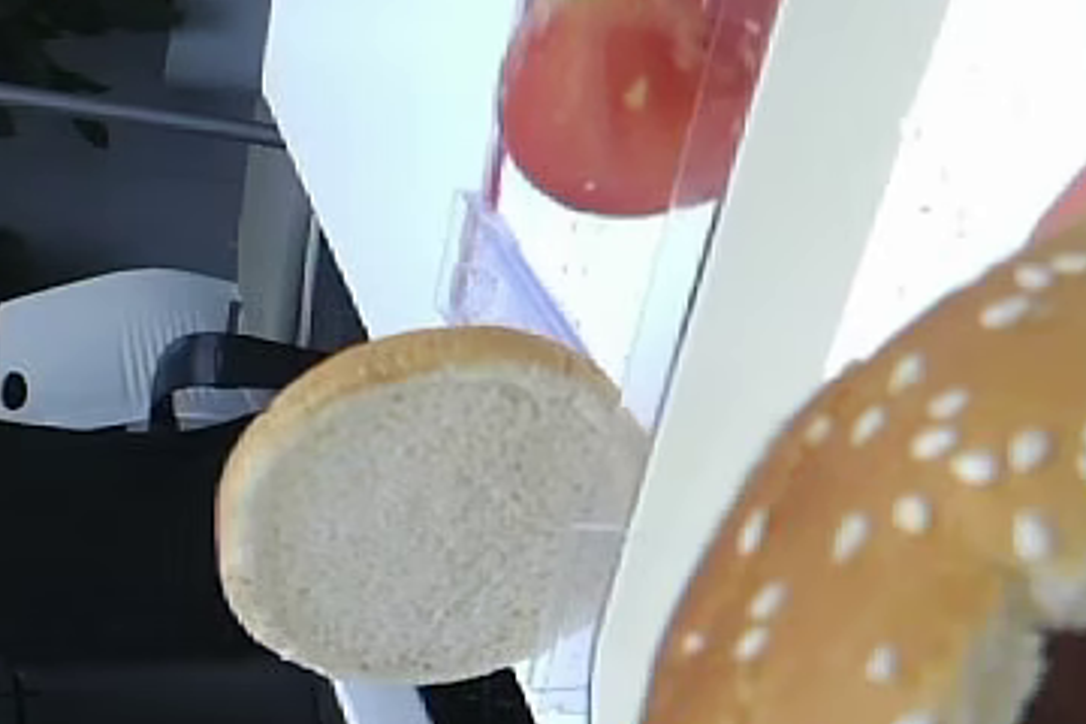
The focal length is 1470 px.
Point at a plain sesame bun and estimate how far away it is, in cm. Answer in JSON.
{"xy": [426, 499], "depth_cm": 28.2}
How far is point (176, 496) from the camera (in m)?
1.750
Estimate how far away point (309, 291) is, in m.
1.855
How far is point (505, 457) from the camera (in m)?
0.283
